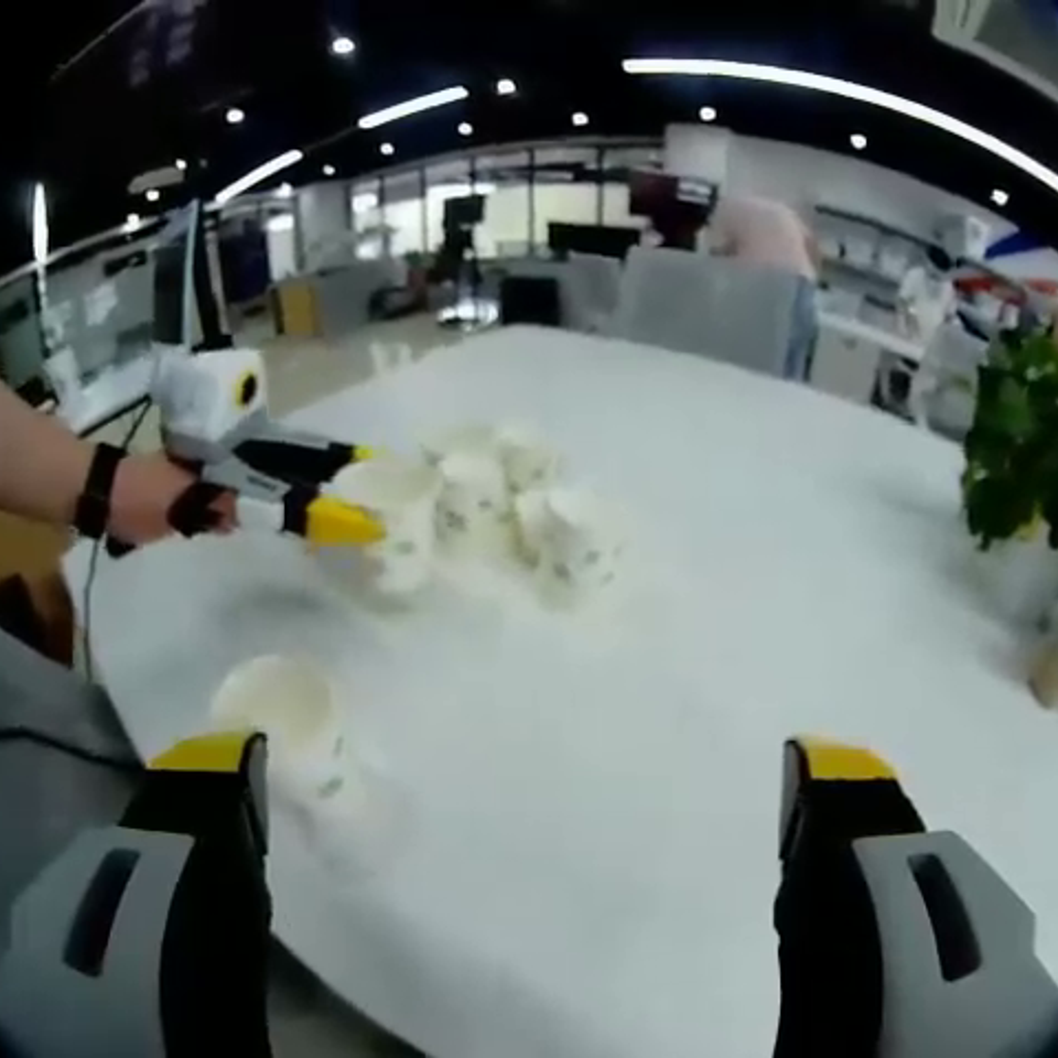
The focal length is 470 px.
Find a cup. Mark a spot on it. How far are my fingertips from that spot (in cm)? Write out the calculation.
Where the fingertips would meet: at (557, 727), depth: about 12.8 cm
Cup: at (391, 486), depth: about 31.4 cm
Forward = object depth - fingertip depth = 31.4 - 12.8 = 18.6 cm
Right of the fingertips: about -9.9 cm
Down from the fingertips: about -9.0 cm
Straight-line distance = sqrt(forward^2 + right^2 + down^2) = sqrt(18.6^2 + (-9.9)^2 + (-9.0)^2) = 22.9 cm
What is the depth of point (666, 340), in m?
1.044
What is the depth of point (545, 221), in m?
4.731
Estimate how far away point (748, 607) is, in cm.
35.9
